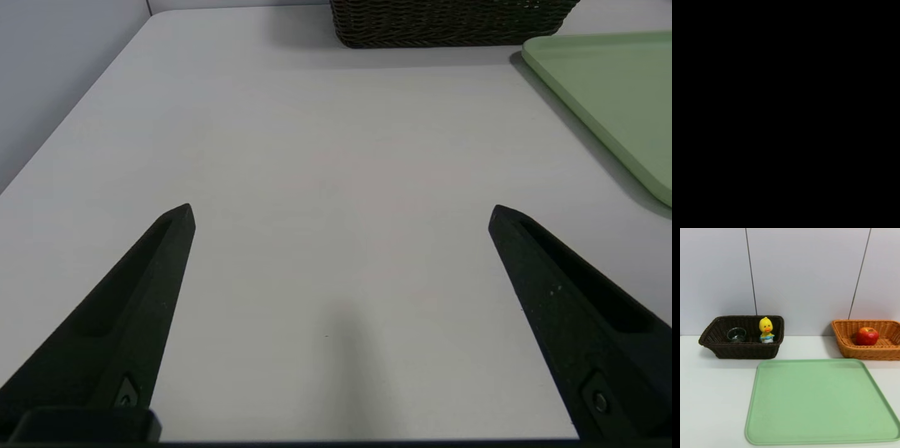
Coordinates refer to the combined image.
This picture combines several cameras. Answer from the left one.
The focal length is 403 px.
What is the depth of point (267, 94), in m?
0.374
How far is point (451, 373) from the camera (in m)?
0.180
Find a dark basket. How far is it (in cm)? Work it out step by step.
Pixel: (442, 24)
Edge pixels: (333, 24), (562, 24)
Size in the image = 562 - 333 = 229 px
True size ≈ 23.9 cm
Distance from the camera = focal length × true size / size in the image = 403 × 23.9 / 229 = 42.1 cm
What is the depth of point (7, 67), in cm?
31.7
